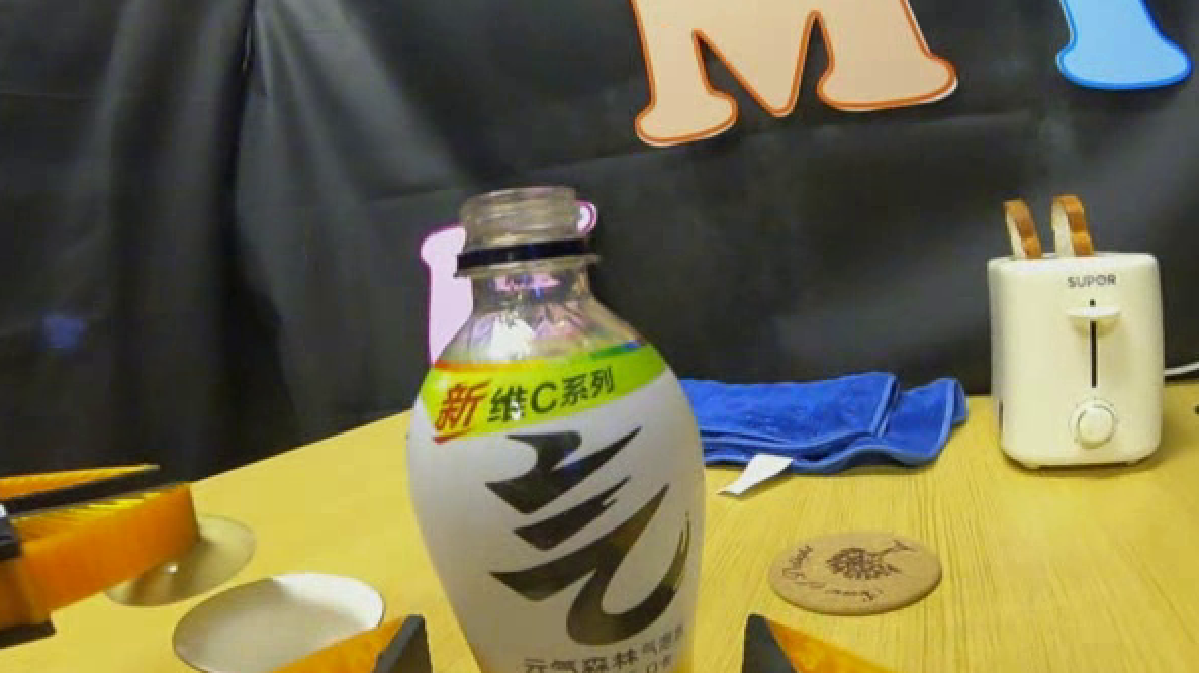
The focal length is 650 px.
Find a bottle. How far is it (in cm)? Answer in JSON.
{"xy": [557, 453], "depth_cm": 11.0}
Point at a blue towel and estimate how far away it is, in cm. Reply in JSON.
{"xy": [834, 423], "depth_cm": 57.2}
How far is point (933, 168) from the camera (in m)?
0.60
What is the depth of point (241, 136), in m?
0.97
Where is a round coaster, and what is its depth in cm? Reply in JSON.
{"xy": [852, 570], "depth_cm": 32.3}
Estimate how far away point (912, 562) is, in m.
0.32
